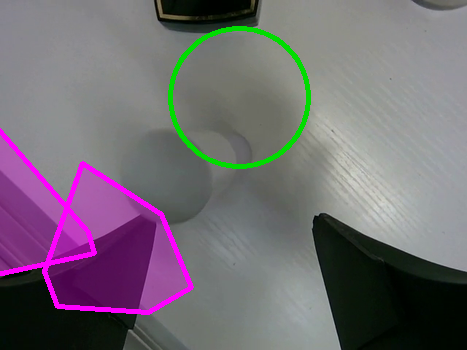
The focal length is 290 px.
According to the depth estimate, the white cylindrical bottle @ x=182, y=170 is 9.3cm from the camera.
